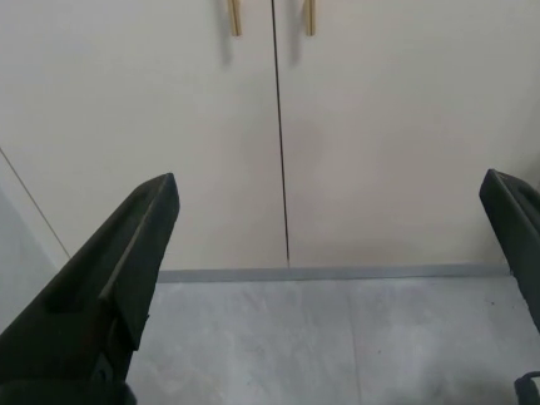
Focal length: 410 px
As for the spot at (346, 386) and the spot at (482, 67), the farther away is the spot at (346, 386).
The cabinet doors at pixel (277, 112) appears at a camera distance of 523 millimeters.
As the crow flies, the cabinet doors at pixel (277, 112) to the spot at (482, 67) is 256 millimeters.
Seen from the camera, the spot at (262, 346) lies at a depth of 760 millimeters.
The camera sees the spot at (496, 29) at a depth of 439 millimeters.
